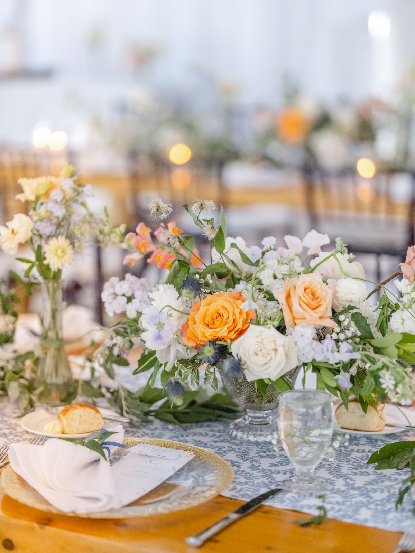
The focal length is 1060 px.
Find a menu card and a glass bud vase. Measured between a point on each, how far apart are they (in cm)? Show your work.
Menu card: at (145, 470), depth ≈ 152.2 cm
Glass bud vase: at (52, 348), depth ≈ 195.2 cm
Gap across the image ≈ 24.4 cm
Depth gap = 195.2 − 152.2 = 43.0 cm
Total distance = √(gap across the image² + depth gap²) = √(24.4² + 43.0²) = 49.4 cm
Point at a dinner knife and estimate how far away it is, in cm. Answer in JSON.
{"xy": [229, 518], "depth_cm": 139.7}
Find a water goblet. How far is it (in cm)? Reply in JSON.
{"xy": [305, 436], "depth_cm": 147.1}
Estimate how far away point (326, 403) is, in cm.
147.0
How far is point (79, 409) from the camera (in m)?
1.701
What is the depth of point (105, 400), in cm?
195.8
